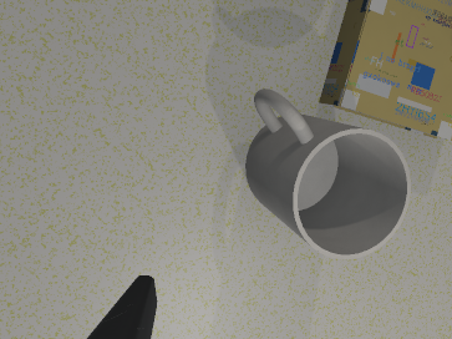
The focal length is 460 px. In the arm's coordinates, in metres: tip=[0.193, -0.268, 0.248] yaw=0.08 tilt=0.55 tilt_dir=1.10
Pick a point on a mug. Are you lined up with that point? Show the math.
Mug: at (334, 185)
Going straight down, the gripper lands at: (181, 153)
Error right in the image ~ 0.126 m
Error up in the image ~ -0.029 m
Image right, in the arm's axes = (cos(yaw), sin(yaw)) = (cos(0.08), sin(0.08)) = (0.997, 0.080)
Image up, in the arm's axes = (-sin(yaw), cos(yaw)) = (-0.080, 0.997)
Move = error right * image right + error up * image up = 0.126 * (0.997, 0.080) + (-0.029) * (-0.080, 0.997) = (0.128, -0.019) m
New position = tip + move = (0.193, -0.268) + (0.128, -0.019) = (0.321, -0.287) m
Distance to move = sqrt(0.128**2 + (-0.019)**2) = 0.129 m
Lined up (within 0.02 m)? 0.129 >= 0.02, so no
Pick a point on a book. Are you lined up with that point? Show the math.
Book: at (415, 9)
Going straight down, the gripper lands at: (181, 153)
Error right in the image ~ 0.174 m
Error up in the image ~ 0.113 m
Image right, in the arm's axes = (cos(yaw), sin(yaw)) = (cos(0.08), sin(0.08)) = (0.997, 0.080)
Image up, in the arm's axes = (-sin(yaw), cos(yaw)) = (-0.080, 0.997)
Move = error right * image right + error up * image up = 0.174 * (0.997, 0.080) + 0.113 * (-0.080, 0.997) = (0.164, 0.127) m
New position = tip + move = (0.193, -0.268) + (0.164, 0.127) = (0.357, -0.141) m
Distance to move = sqrt(0.164**2 + 0.127**2) = 0.207 m
Lined up (within 0.02 m)? 0.207 >= 0.02, so no
